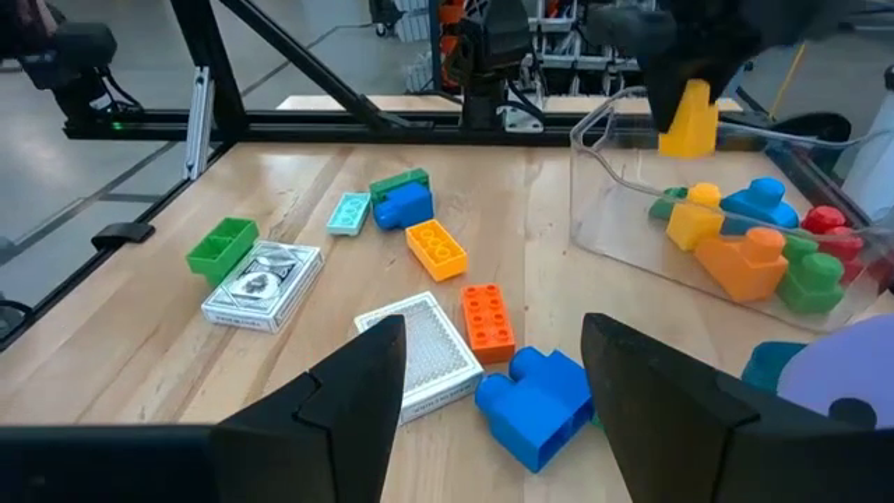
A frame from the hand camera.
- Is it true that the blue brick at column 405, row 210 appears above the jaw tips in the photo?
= yes
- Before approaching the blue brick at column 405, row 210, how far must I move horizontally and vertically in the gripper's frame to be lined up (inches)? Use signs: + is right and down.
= (-2.2, 2.5)
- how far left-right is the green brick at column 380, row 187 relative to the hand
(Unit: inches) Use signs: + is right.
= -3.3
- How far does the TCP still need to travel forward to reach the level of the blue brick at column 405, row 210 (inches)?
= 13.8
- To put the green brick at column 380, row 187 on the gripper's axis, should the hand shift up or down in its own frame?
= down
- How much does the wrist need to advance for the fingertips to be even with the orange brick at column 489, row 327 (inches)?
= 7.9
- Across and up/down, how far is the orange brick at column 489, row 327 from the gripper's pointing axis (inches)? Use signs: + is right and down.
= (0.7, 4.5)
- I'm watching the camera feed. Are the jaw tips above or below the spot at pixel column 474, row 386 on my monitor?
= above
